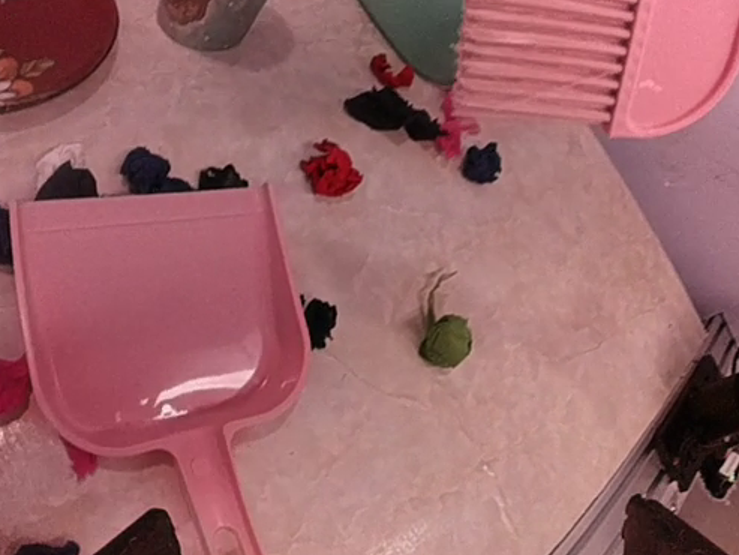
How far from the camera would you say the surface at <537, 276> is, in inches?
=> 17.3 inches
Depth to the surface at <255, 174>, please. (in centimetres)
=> 33.8 centimetres
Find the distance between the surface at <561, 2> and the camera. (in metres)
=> 0.154 metres
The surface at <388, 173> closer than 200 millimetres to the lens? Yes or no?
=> no
